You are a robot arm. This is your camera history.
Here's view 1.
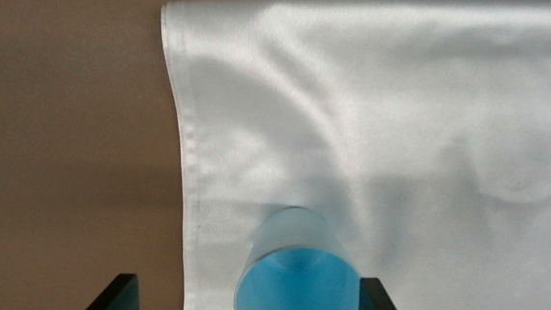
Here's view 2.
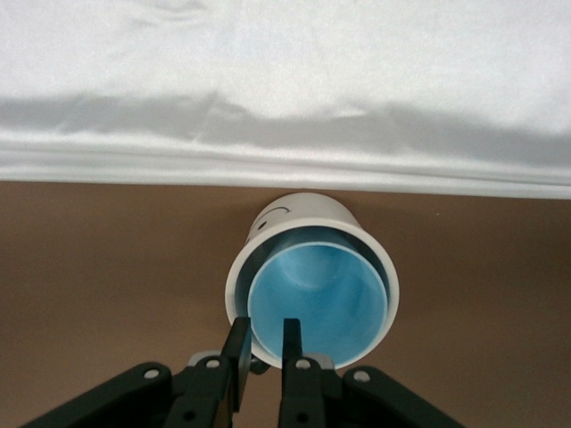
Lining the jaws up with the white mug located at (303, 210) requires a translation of 0.019 m to the right and 0.063 m up.
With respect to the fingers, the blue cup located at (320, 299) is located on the right.
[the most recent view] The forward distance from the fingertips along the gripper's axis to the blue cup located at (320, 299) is 0.083 m.
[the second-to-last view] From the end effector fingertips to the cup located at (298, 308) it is 0.105 m.
